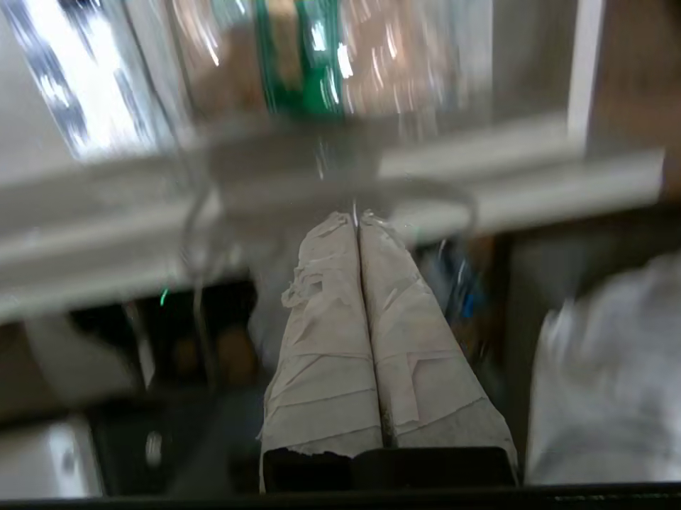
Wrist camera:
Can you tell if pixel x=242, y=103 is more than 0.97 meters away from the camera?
No
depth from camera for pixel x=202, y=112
~0.420 meters
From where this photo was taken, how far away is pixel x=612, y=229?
~0.924 meters
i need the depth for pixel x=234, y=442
~0.319 meters
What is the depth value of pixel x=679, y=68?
~0.875 meters
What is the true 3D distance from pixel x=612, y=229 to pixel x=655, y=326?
~0.321 meters
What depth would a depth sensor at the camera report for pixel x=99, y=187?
~0.432 meters
